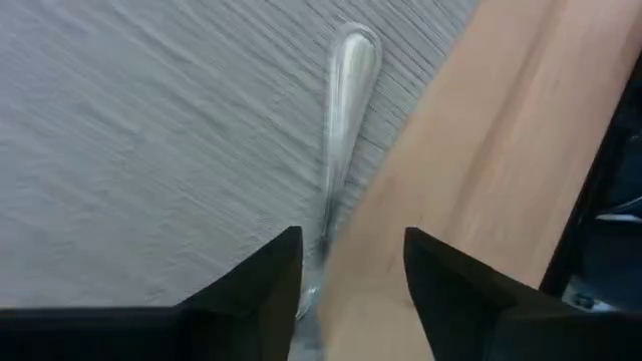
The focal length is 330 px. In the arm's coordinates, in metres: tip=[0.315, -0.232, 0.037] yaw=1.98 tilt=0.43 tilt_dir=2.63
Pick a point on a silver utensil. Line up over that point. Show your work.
Silver utensil: pixel (341, 130)
Where the gripper would land: (324, 223)
Offset right in the image ≈ 0.007 m
Offset up in the image ≈ 0.038 m
Image right, in the arm's axes = (cos(yaw), sin(yaw)) = (cos(1.98), sin(1.98)) = (-0.398, 0.917)
Image up, in the arm's axes = (-sin(yaw), cos(yaw)) = (-0.917, -0.398)
Move = offset right · image right + offset up · image up = 0.007 · (-0.398, 0.917) + 0.038 · (-0.917, -0.398) = (-0.038, -0.009) m
Goal = tip + move = (0.315, -0.232) + (-0.038, -0.009) = (0.277, -0.241) m
Distance to move = √((-0.038)² + (-0.009)²) = 0.039 m
Already lined up (within 0.02 m)? 0.039 ≥ 0.02, so no
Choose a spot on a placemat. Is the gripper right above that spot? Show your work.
Placemat: pixel (150, 150)
Where the gripper would land: (324, 223)
Offset right in the image ≈ -0.064 m
Offset up in the image ≈ 0.030 m
Image right, in the arm's axes = (cos(yaw), sin(yaw)) = (cos(1.98), sin(1.98)) = (-0.398, 0.917)
Image up, in the arm's axes = (-sin(yaw), cos(yaw)) = (-0.917, -0.398)
Move = offset right · image right + offset up · image up = -0.064 · (-0.398, 0.917) + 0.030 · (-0.917, -0.398) = (-0.002, -0.071) m
Goal = tip + move = (0.315, -0.232) + (-0.002, -0.071) = (0.313, -0.303) m
Distance to move = √((-0.002)² + (-0.071)²) = 0.071 m
Lined up (within 0.02 m)? 0.071 ≥ 0.02, so no
